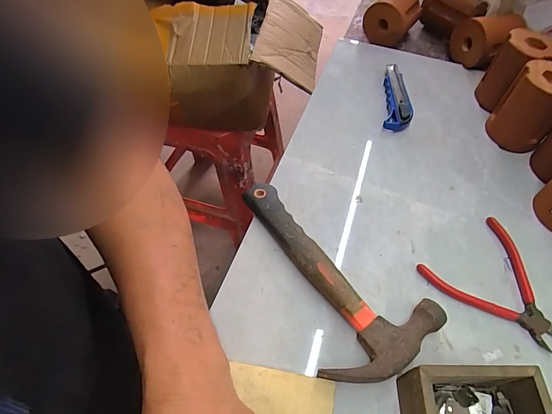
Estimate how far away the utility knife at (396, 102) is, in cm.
53.8
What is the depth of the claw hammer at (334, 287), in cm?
37.4
